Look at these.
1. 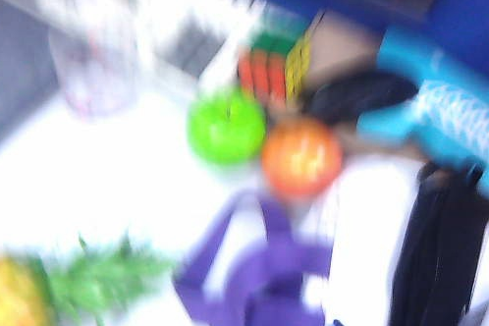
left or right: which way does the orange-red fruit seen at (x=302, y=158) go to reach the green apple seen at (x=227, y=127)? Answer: left
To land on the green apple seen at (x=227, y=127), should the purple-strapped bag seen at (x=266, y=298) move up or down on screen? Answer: up
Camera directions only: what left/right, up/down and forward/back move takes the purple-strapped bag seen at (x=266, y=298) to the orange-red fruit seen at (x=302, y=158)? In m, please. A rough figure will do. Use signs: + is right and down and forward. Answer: (0.04, -0.11, 0.05)
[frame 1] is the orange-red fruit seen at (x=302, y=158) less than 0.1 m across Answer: Yes.
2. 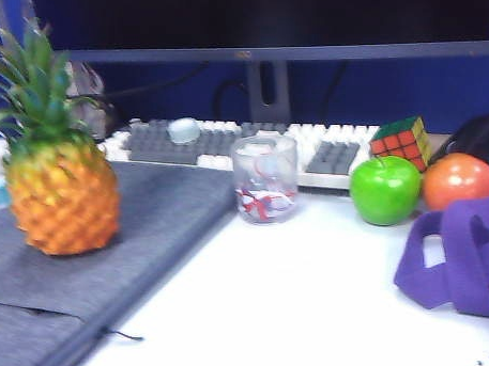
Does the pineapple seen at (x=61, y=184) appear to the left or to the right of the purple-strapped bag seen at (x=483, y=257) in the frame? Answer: left
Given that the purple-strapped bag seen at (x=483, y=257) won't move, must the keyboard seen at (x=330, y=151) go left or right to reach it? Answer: right
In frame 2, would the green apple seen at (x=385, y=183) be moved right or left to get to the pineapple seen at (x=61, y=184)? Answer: left
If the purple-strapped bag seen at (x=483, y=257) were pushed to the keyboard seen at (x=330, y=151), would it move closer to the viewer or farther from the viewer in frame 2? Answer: farther
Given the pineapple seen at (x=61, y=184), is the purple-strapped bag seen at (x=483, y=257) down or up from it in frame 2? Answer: down
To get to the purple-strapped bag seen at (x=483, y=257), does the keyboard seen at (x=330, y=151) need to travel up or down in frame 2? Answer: down
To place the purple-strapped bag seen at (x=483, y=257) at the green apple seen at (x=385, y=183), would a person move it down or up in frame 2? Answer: up
